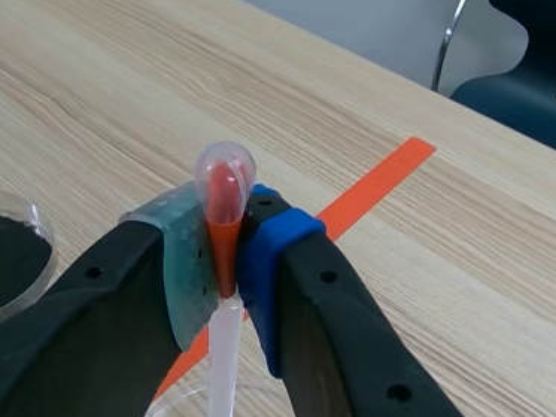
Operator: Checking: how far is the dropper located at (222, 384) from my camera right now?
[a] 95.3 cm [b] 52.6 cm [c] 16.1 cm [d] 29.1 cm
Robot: [c] 16.1 cm
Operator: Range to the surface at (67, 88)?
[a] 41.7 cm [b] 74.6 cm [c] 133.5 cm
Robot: [a] 41.7 cm
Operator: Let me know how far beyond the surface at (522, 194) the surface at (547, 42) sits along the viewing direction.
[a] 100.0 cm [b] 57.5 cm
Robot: [b] 57.5 cm
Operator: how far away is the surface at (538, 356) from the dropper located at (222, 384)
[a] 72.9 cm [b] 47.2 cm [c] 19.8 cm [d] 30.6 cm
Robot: [c] 19.8 cm
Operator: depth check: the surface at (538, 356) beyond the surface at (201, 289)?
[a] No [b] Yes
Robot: [b] Yes
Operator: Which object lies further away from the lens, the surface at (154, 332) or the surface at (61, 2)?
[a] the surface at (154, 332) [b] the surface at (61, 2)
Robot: [b] the surface at (61, 2)
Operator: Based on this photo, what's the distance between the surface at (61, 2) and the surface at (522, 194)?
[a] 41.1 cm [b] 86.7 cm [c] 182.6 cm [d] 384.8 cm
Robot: [a] 41.1 cm
